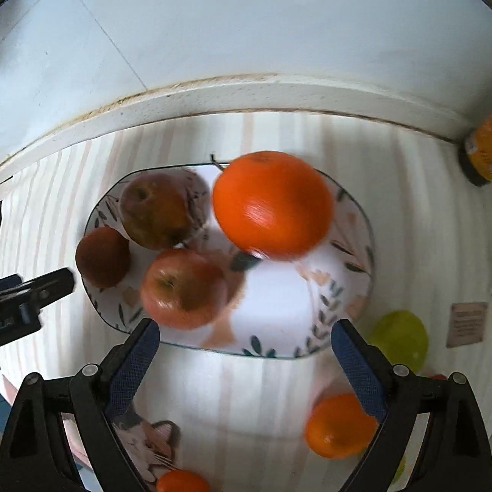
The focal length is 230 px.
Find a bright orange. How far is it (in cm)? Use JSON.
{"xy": [271, 204], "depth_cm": 13.0}
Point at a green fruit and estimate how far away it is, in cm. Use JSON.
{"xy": [399, 334], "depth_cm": 13.8}
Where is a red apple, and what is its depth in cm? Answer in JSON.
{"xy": [183, 288], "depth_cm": 14.2}
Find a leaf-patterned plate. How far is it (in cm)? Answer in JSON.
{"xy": [276, 322], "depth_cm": 18.4}
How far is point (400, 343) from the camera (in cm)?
13.6
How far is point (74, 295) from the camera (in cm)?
22.9
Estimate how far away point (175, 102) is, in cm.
21.1
